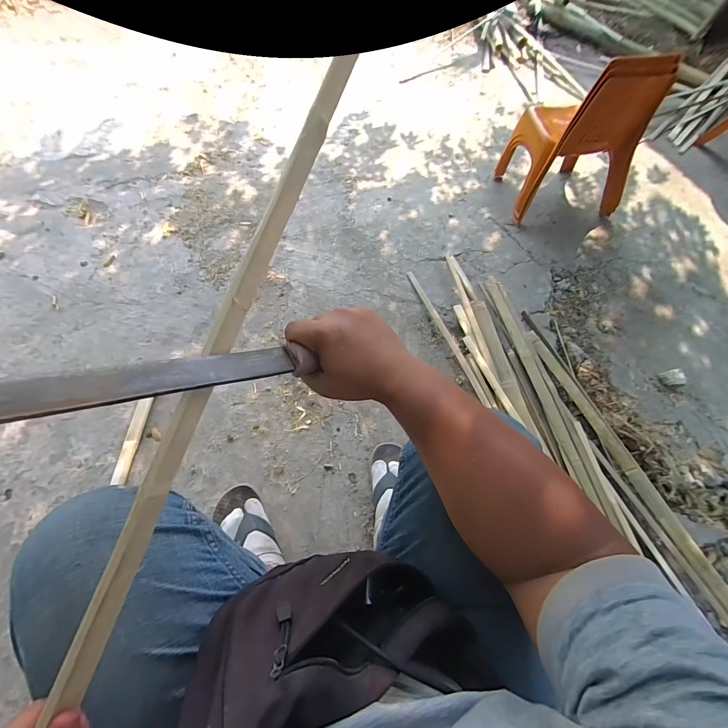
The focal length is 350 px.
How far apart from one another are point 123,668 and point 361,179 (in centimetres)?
149.3

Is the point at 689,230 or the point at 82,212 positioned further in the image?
the point at 689,230

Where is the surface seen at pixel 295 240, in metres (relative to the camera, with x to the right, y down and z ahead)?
(-0.234, -0.418, 1.178)

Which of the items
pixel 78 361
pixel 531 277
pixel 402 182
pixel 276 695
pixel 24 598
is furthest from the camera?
pixel 402 182

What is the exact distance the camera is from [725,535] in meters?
0.834

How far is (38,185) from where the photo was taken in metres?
1.265

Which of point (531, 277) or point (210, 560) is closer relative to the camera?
point (210, 560)

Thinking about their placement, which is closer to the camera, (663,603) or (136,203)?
(663,603)

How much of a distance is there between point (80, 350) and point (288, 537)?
723mm

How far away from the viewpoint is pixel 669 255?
1375 mm

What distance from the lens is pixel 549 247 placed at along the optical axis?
3.995 ft

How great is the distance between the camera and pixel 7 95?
5.382ft

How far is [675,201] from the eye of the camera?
1597mm

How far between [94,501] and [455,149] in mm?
1785

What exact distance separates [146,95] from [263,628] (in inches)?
88.72

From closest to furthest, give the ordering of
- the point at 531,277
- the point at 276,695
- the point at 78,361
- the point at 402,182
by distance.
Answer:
the point at 276,695
the point at 78,361
the point at 531,277
the point at 402,182

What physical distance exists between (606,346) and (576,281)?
0.253m

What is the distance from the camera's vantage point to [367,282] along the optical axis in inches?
42.96

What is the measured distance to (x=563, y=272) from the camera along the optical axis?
1.177 metres

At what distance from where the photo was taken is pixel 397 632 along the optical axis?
294 mm

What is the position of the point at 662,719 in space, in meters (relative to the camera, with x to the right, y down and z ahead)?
(0.159, 0.189, 0.184)

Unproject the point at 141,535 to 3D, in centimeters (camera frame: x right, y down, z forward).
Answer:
(-18.2, 14.0, 28.3)

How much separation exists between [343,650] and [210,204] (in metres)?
1.361
